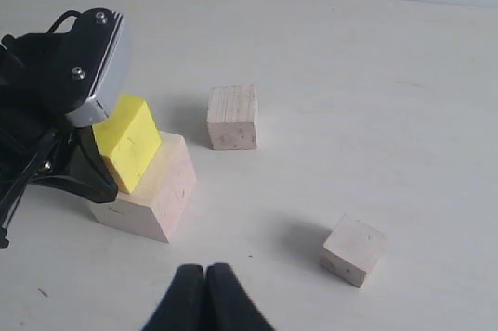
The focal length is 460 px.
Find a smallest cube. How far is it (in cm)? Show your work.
Pixel: (354, 247)
Endpoints: (337, 274), (367, 225)
Apparent size = √((367 − 337)² + (274 − 225)²) = 57 px
Physical size ≈ 5.1 cm
Depth = focal length × physical size / apparent size = 460 × 5.1 / 57 = 41.2 cm
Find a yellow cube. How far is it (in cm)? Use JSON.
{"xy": [127, 138], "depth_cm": 36.7}
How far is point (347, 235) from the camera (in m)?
0.388
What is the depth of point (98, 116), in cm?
27.8
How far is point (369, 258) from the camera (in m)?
0.375
